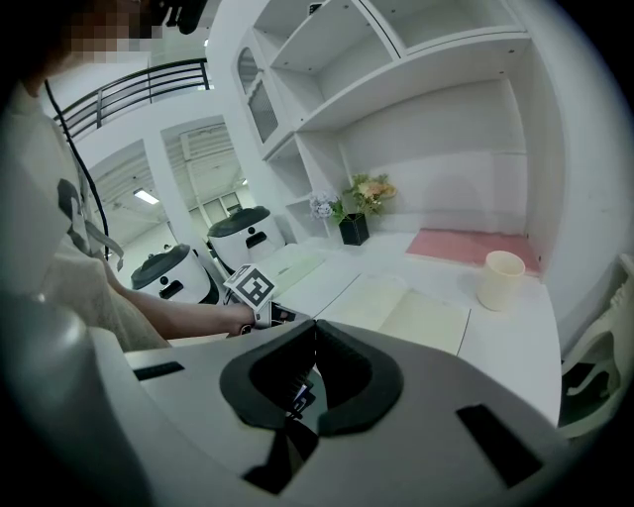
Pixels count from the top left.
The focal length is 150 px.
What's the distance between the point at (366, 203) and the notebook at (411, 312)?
Approximately 43.0 cm
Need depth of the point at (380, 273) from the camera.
Approximately 41.5 cm
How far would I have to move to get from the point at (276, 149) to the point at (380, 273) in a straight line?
Approximately 64.4 cm
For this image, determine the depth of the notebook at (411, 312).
Approximately 26.9 cm
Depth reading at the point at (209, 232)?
Approximately 101.4 cm
